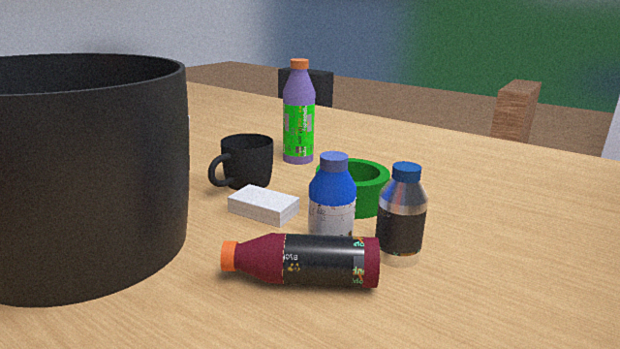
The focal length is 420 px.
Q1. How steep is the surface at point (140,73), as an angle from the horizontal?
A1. approximately 90°

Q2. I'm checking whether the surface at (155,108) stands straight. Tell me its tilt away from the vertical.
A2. approximately 1°

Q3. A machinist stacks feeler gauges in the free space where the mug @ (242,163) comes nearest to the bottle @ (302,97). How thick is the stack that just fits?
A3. approximately 6.5 cm

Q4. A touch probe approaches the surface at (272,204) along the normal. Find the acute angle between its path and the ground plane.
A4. approximately 89°

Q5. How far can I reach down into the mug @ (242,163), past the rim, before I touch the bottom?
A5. approximately 6.5 cm

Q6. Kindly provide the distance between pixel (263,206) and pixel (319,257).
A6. approximately 15.4 cm

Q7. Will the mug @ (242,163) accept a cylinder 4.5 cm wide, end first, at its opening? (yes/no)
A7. yes

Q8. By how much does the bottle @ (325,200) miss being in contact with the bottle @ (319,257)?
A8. approximately 0.8 cm

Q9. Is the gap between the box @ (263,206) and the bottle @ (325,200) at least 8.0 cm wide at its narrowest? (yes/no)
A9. no

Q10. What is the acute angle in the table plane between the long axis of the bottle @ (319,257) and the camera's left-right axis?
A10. approximately 2°

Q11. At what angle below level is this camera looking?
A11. approximately 23°

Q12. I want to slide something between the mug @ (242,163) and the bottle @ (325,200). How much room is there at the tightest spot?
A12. approximately 15.5 cm

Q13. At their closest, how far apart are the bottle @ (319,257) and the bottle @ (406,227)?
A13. approximately 1.6 cm

